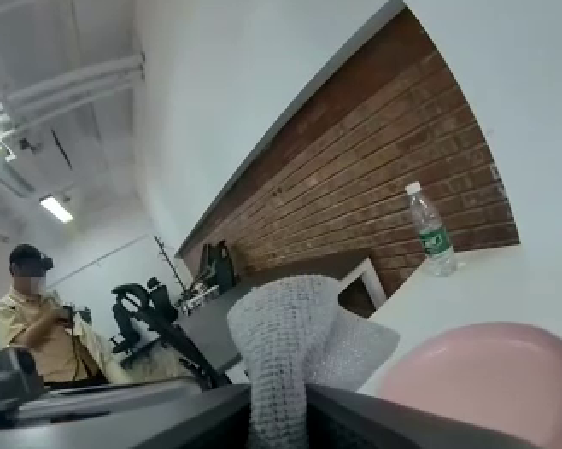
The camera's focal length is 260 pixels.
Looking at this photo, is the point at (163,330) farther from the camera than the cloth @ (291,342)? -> Yes
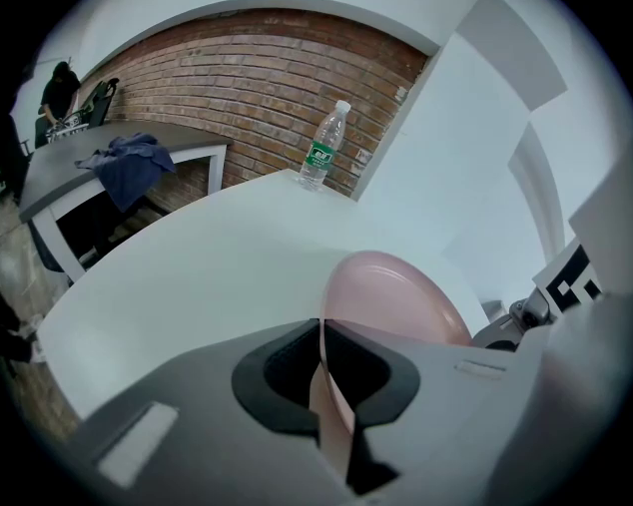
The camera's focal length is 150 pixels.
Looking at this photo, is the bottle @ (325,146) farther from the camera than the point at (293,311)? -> Yes
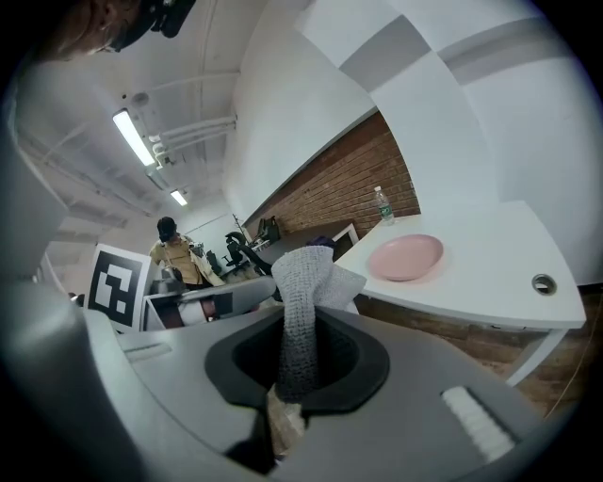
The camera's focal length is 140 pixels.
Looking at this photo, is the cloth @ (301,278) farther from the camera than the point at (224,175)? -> No
